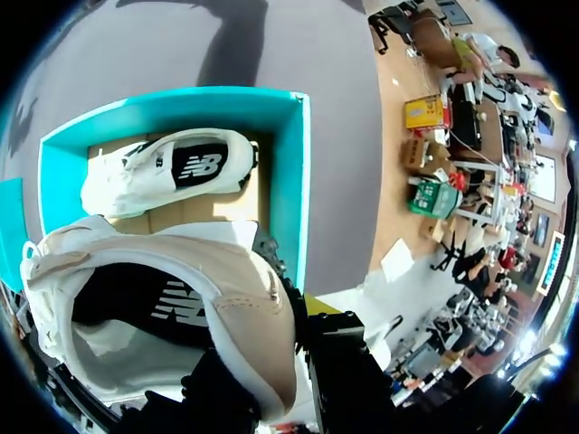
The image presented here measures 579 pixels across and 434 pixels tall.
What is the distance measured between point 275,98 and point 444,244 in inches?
94.90

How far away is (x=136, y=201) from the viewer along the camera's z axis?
6.68 inches

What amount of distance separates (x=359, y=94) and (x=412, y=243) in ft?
5.639

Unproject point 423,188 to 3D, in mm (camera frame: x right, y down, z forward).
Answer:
(1058, -256, 1206)

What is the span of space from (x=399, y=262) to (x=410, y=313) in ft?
3.408

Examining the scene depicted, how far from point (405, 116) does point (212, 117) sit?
168.9 centimetres

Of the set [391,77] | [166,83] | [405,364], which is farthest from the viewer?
[405,364]

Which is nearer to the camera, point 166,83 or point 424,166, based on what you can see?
point 166,83

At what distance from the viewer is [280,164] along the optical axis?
24.6 centimetres

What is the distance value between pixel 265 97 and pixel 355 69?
11.99 inches

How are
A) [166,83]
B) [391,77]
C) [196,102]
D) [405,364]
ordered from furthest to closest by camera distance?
[405,364] > [391,77] > [166,83] > [196,102]

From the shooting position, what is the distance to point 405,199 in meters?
1.408

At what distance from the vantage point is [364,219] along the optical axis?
38.3 centimetres

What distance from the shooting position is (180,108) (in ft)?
0.517

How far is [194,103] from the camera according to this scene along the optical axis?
0.151 meters

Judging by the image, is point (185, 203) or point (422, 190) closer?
point (185, 203)

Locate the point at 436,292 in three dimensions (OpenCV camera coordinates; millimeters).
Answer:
(2208, 1059, 2068)

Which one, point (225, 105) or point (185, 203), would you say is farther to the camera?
point (185, 203)

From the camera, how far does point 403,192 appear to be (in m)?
1.384

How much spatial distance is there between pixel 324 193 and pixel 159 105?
294 mm

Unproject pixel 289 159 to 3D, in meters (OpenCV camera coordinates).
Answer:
(0.002, -0.069, 0.207)

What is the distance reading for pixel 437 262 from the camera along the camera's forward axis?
6.078 ft

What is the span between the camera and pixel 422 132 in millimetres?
1182
